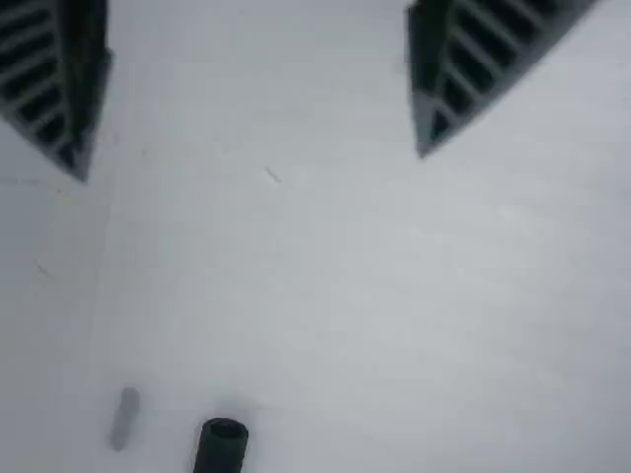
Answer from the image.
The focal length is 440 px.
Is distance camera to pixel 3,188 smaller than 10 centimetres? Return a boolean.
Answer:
False
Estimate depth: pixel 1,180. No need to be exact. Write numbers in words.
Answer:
Thirty-five centimetres
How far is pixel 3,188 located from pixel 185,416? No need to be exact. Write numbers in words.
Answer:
Twenty-three centimetres
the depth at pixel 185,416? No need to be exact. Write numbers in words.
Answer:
Twenty-nine centimetres
